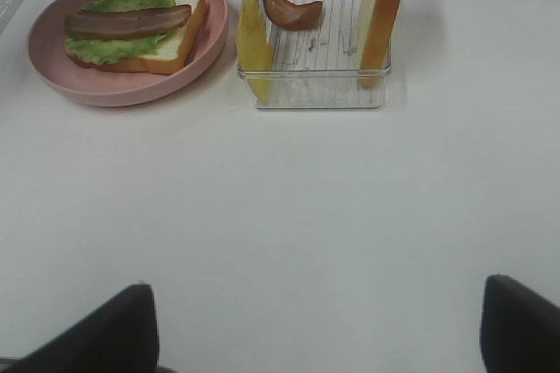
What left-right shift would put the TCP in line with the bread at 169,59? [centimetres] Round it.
left by 13
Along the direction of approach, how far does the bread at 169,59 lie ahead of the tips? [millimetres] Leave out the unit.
381
